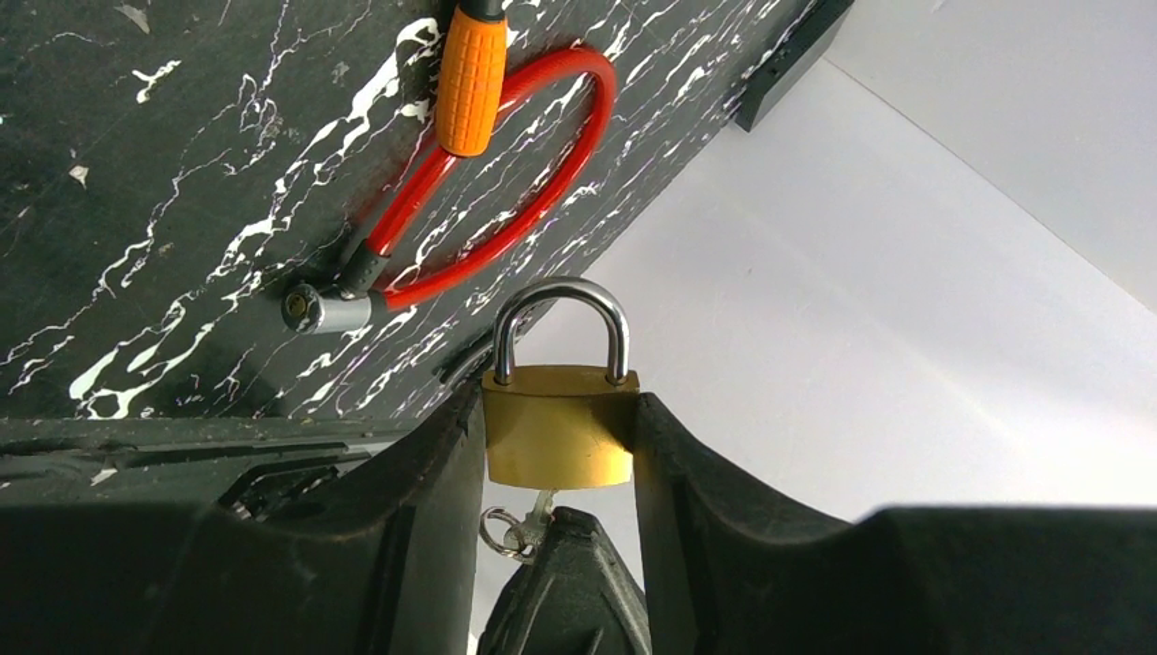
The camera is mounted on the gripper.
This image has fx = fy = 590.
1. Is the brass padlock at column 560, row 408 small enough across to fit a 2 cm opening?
No.
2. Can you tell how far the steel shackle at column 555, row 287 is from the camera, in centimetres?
13.3
